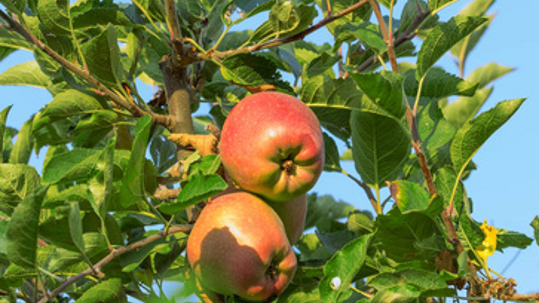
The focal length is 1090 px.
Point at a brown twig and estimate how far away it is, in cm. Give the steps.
Location: (285, 39)
Endpoints: (199, 58), (367, 2)
Size in the image = √((367 − 199)² + (58 − 2)²) = 177 px
Real size ≈ 13.3 cm
Depth = focal length × real size / size in the image = 1090 × 13.3 / 177 = 81.9 cm
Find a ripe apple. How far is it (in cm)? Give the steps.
Location: (241, 248)
Endpoints: (205, 207), (279, 293)
Size in the image = √((279 − 205)² + (293 − 207)²) = 113 px
Real size ≈ 7.7 cm
Depth = focal length × real size / size in the image = 1090 × 7.7 / 113 = 74.3 cm
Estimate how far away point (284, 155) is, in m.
0.76
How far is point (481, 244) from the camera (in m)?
0.77
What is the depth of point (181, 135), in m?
0.81
